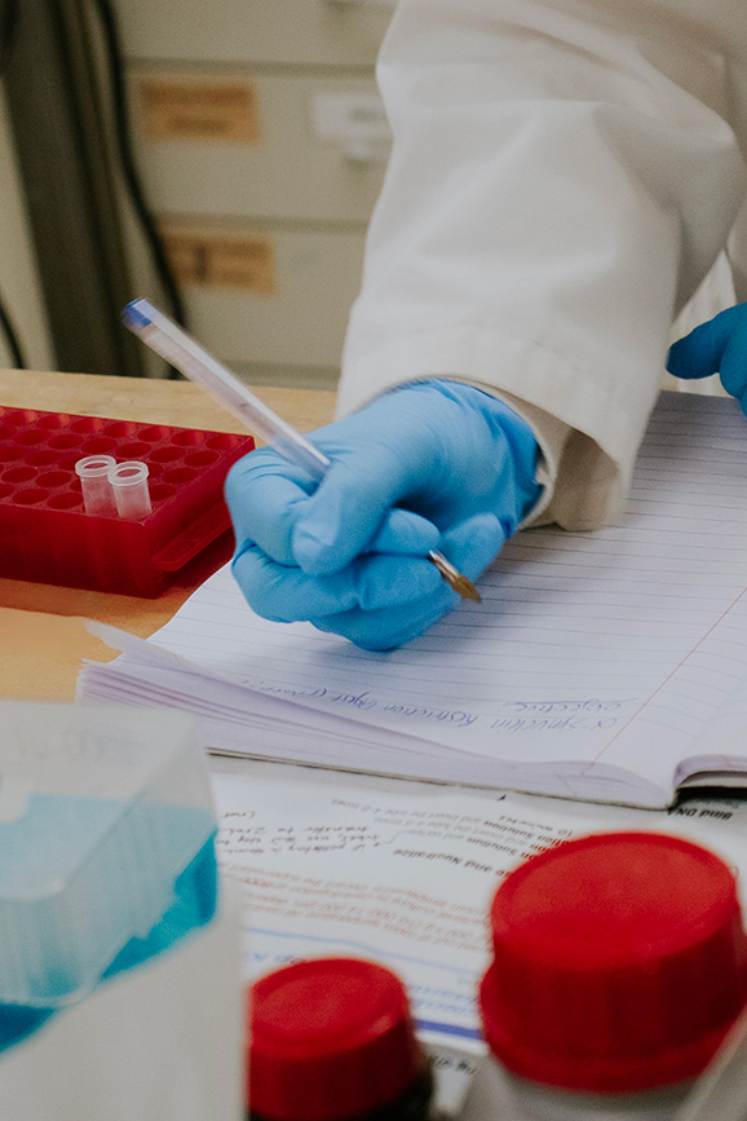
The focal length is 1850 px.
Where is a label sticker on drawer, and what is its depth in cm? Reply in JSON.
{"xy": [199, 110], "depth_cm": 112.5}
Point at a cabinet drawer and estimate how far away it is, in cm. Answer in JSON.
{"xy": [260, 145], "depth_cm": 112.2}
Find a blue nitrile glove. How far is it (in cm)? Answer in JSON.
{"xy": [384, 513], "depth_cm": 54.9}
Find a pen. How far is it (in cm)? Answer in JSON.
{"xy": [248, 406], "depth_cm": 56.7}
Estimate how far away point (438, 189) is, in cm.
64.2
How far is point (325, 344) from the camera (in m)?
1.177
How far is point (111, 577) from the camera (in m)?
0.602
